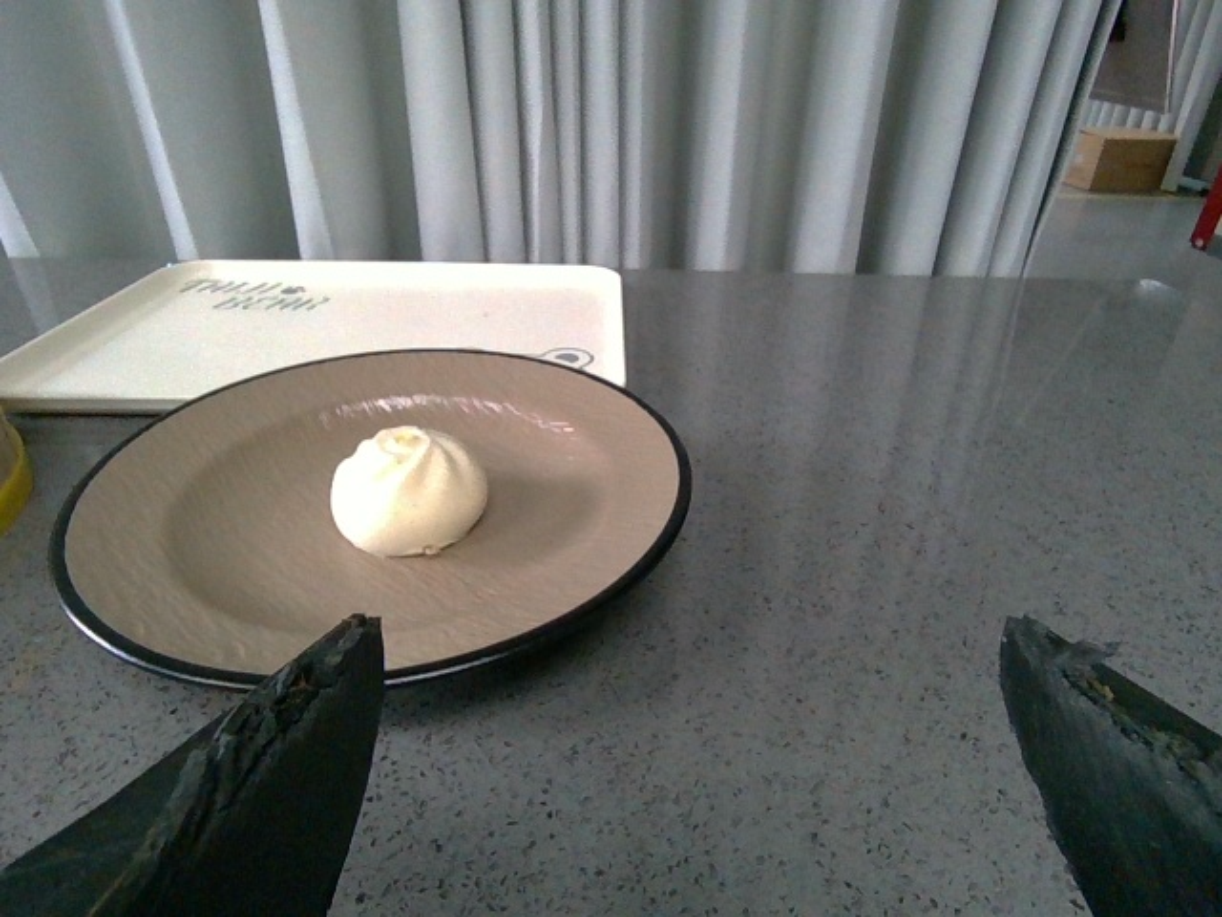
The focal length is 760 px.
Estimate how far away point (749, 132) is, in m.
0.650
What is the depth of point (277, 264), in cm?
65.8
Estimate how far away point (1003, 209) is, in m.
0.682
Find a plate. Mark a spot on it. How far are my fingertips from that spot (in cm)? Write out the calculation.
Where the fingertips would meet: at (671, 638), depth ≈ 10.0 cm
Plate: at (201, 558), depth ≈ 26.8 cm
Forward = object depth - fingertip depth = 26.8 - 10.0 = 16.8 cm
Right of the fingertips ≈ -15.3 cm
Down from the fingertips ≈ 1.0 cm
Total distance = √(forward² + right² + down²) = √(16.8² + (-15.3)² + 1.0²) = 22.7 cm
